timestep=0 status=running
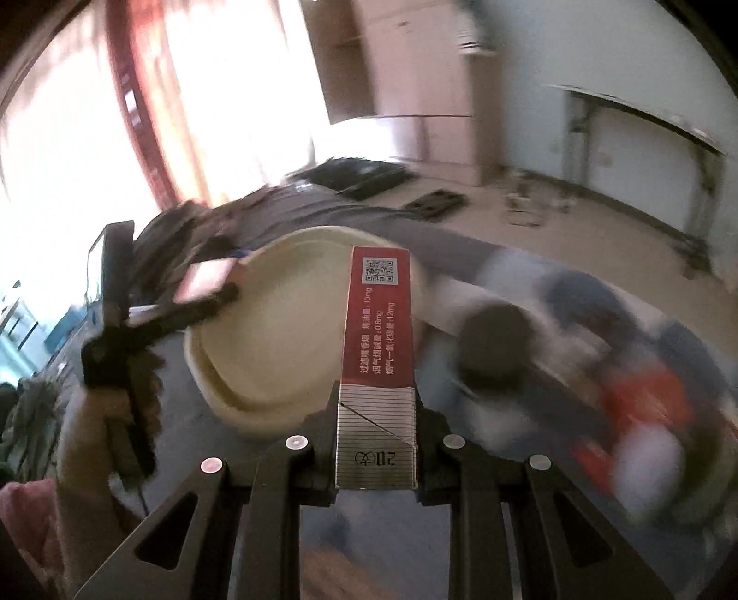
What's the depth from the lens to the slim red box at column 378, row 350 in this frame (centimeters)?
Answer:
9.5 cm
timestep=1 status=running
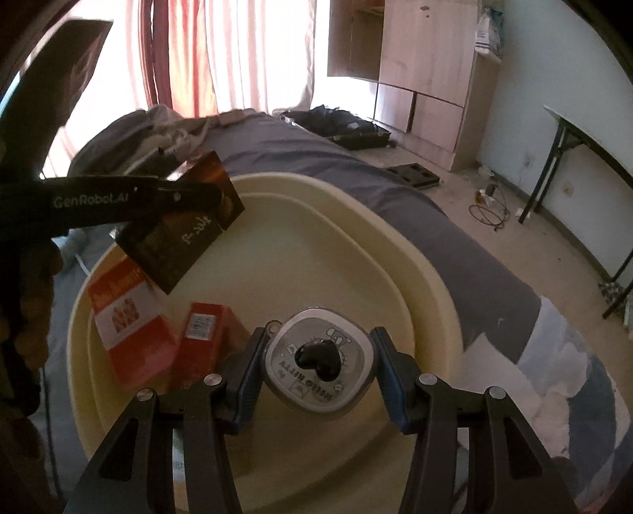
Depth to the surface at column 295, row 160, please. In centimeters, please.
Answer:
29.1 cm
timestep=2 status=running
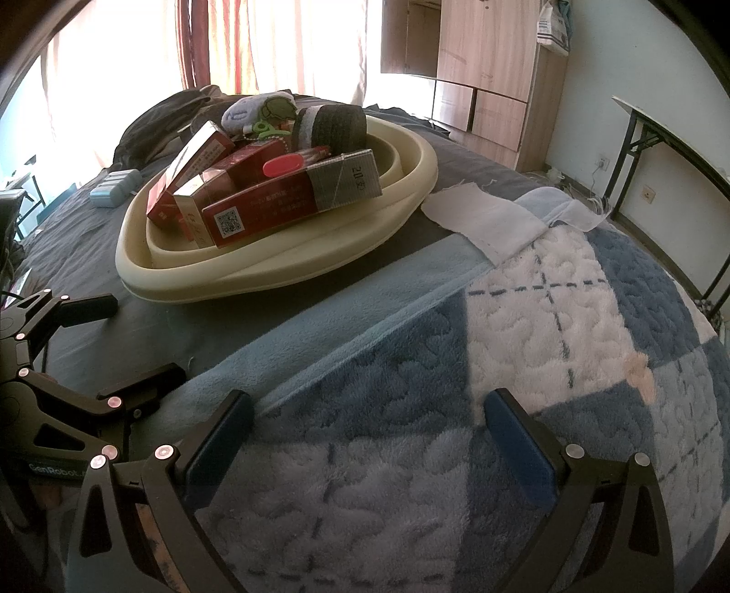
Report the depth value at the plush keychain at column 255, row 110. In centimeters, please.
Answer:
17.4 cm
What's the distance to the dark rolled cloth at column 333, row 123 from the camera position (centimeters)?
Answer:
18.6 cm
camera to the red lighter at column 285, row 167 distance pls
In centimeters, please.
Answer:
13.0 cm
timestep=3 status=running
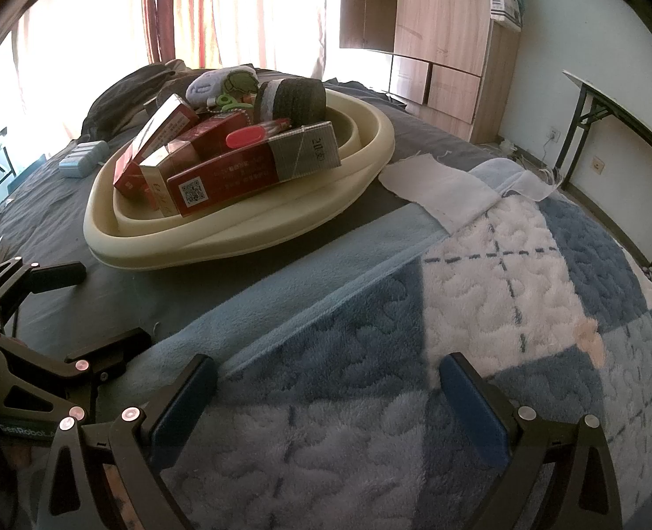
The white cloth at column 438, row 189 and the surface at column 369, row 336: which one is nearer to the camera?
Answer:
the surface at column 369, row 336
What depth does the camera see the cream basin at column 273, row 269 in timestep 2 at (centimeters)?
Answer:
12.7 cm
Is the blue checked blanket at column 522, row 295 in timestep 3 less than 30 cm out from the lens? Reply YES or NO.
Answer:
YES
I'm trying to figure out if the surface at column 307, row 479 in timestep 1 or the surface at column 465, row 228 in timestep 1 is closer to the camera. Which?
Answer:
the surface at column 307, row 479 in timestep 1
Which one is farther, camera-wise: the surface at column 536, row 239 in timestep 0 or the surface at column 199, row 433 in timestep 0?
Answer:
the surface at column 536, row 239 in timestep 0
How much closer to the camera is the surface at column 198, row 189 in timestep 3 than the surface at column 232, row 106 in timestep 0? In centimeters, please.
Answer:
114.8 cm
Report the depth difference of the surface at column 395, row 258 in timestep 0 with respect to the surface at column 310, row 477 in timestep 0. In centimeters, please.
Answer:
4.3 cm
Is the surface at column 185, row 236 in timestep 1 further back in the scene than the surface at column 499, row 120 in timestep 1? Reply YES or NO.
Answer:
NO
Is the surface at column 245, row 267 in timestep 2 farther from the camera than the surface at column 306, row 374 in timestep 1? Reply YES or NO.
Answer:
YES
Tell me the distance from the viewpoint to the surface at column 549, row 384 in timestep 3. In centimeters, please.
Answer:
8.9 cm
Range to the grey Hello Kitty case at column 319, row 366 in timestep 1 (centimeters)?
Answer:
8.6 cm
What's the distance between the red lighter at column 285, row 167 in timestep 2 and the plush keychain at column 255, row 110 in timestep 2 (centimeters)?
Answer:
11.2 cm
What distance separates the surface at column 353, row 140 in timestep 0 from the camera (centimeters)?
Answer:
196.2 cm
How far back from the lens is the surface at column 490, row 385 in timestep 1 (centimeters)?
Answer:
12.6 cm
